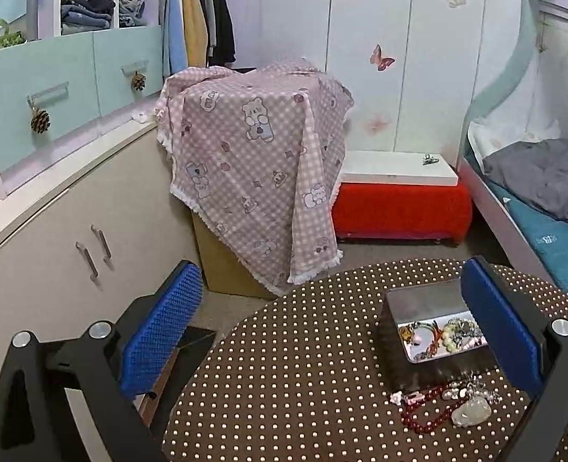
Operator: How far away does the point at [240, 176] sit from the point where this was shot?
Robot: Approximately 101.4 cm.
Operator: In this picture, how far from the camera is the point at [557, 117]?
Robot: I'd say 130.5 cm.
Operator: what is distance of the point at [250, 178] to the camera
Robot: Somewhere near 100.7 cm.
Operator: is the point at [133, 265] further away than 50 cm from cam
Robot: Yep
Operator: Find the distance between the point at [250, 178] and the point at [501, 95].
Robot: roughly 137.8 cm
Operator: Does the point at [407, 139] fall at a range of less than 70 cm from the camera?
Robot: Nope
